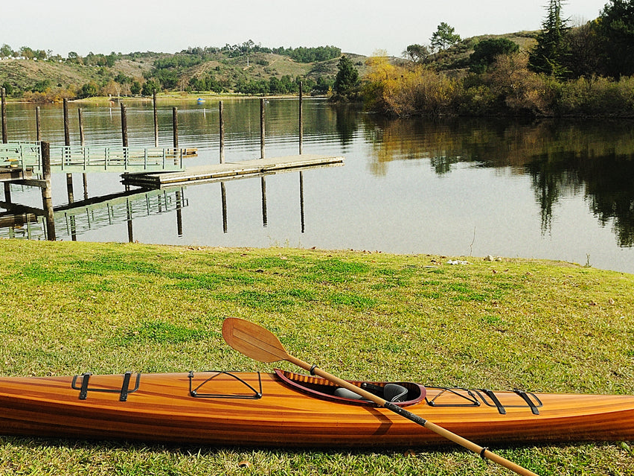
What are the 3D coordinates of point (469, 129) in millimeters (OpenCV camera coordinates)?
(12469, -8891, 55471)

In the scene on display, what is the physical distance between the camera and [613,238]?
18.1 m

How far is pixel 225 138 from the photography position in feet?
180

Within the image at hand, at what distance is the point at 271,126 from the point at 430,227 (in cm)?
4708

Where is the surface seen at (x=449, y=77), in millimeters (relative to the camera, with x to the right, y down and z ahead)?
(15563, -19015, 80093)

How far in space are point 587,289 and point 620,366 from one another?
323cm

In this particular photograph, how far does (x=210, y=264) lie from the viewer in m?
10.2

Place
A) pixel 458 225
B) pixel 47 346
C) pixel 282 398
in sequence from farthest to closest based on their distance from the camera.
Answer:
pixel 458 225, pixel 47 346, pixel 282 398

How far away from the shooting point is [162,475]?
381 cm

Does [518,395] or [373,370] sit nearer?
[518,395]

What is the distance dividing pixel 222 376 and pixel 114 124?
6980 cm

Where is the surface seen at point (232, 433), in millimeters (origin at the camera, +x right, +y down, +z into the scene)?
(-516, 1191, 4064)

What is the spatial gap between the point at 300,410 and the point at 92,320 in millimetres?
3511

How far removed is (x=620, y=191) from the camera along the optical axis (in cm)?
2518

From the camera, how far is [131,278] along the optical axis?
8.79 meters

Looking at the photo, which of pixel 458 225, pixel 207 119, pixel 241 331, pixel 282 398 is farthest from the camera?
pixel 207 119

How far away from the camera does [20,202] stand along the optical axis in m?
25.8

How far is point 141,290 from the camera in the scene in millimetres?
8121

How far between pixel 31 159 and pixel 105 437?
72.1 ft

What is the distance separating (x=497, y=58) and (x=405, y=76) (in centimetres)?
993

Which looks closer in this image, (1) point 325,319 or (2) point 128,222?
(1) point 325,319

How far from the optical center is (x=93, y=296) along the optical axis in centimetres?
776

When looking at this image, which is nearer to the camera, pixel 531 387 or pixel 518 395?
pixel 518 395
